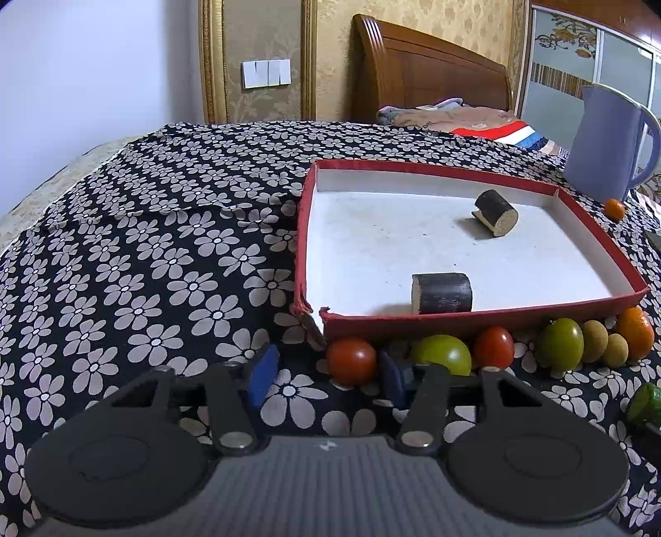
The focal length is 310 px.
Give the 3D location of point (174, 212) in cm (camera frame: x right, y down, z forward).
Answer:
(-15.3, -6.3, 28.0)

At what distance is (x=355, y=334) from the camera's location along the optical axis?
6.10 inches

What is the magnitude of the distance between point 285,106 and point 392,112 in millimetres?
415

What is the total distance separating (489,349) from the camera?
15.6cm

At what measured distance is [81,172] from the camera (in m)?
0.427

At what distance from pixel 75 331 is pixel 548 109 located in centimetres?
387.4

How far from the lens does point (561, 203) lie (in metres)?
0.302

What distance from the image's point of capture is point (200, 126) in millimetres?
562

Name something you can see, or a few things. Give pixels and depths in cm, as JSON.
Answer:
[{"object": "green tomato", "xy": [441, 355], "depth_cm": 14.0}, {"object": "red tray", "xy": [454, 326], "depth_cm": 15.7}, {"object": "red tomato", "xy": [350, 359], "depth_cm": 14.9}]

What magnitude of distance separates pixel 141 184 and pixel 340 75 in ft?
3.295

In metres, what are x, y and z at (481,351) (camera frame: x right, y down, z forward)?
(0.089, 0.044, 0.159)

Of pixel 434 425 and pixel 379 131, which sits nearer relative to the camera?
pixel 434 425

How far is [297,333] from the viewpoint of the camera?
0.593 feet

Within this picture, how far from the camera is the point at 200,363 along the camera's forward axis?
0.156 metres

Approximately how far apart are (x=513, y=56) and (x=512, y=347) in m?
3.076

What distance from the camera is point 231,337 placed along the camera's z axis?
0.577 feet

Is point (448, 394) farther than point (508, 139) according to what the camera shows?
No

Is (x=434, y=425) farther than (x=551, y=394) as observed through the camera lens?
No
